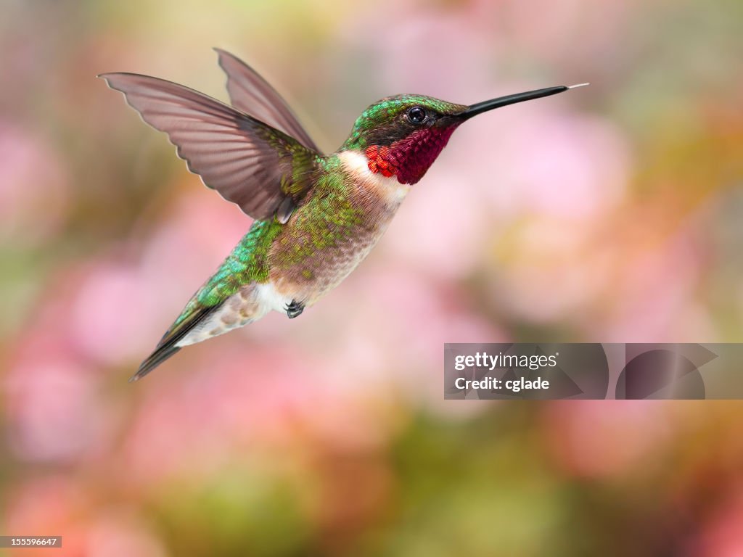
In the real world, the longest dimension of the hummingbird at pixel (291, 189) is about 8.5 cm.
